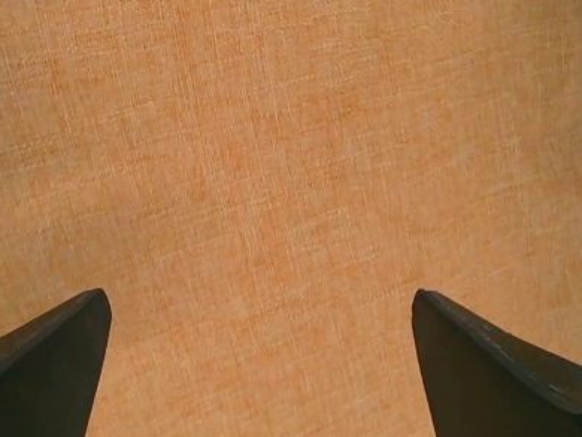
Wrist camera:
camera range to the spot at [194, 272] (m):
0.291
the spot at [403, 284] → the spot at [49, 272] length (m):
0.197
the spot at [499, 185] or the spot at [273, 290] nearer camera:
spot at [273, 290]
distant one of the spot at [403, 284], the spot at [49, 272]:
spot at [403, 284]
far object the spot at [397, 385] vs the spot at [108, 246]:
spot at [397, 385]
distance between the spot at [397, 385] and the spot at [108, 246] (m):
0.192
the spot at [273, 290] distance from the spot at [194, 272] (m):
0.045
